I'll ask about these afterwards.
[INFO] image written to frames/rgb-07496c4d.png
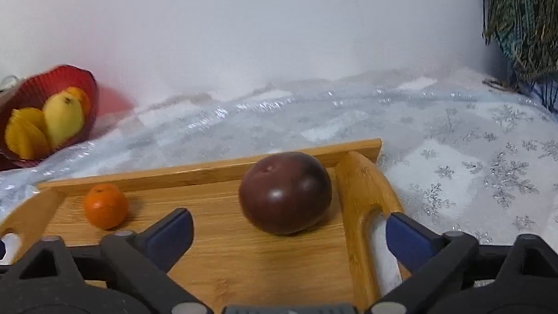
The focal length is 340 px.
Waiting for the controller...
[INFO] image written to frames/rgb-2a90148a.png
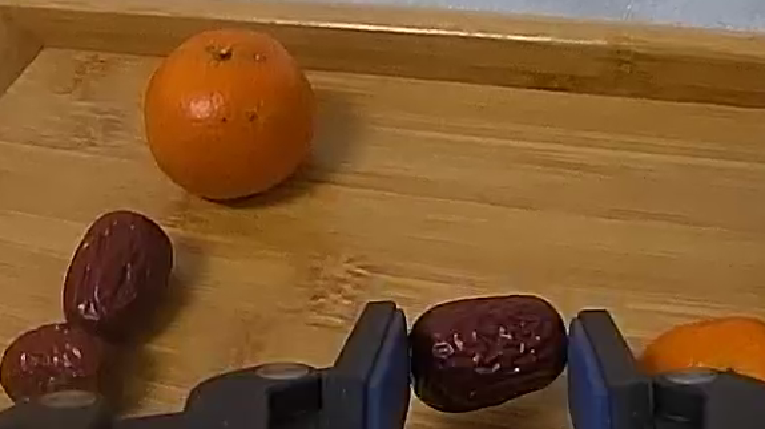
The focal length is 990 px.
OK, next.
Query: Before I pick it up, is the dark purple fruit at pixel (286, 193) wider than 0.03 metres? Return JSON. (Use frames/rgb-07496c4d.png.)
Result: {"answer": true}
